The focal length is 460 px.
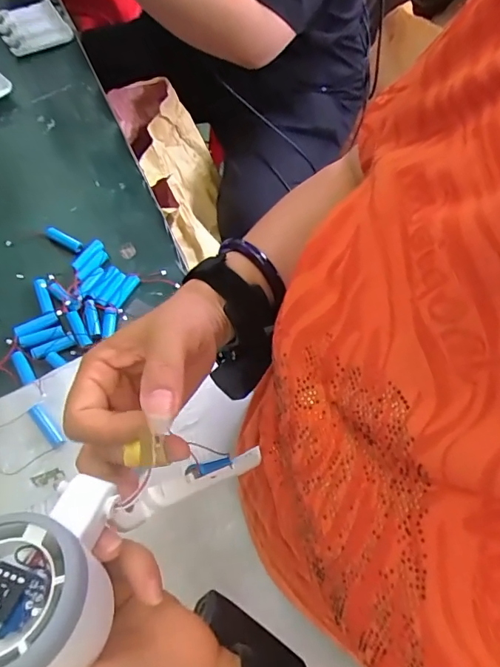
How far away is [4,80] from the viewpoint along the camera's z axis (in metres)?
0.686

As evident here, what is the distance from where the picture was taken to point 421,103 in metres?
0.215

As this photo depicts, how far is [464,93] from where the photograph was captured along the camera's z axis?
198mm

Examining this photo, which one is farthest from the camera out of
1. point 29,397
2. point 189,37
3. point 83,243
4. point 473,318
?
point 189,37

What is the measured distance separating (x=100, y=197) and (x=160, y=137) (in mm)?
278

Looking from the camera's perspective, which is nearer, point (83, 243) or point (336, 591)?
point (336, 591)

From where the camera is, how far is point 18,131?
0.675m

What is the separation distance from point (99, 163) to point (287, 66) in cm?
39.0

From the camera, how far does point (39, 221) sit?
0.636m

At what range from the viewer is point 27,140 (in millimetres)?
682

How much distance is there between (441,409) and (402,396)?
0.019m

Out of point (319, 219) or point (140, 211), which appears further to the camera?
point (140, 211)

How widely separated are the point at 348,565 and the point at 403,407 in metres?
0.076

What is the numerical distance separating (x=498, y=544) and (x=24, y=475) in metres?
0.442

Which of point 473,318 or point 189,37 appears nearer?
point 473,318

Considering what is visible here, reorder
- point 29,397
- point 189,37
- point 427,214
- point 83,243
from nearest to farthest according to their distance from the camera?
1. point 427,214
2. point 29,397
3. point 83,243
4. point 189,37

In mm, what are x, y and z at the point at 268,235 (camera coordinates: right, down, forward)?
(14, -75, 351)

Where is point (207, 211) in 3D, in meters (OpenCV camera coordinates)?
(-0.088, -0.251, 0.951)

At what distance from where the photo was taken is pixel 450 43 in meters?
0.199

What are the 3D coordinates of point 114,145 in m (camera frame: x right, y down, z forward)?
(-0.190, -0.264, 0.646)

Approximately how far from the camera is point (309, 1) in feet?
2.372

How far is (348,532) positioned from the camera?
0.212 meters

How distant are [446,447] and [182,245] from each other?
67.9 centimetres
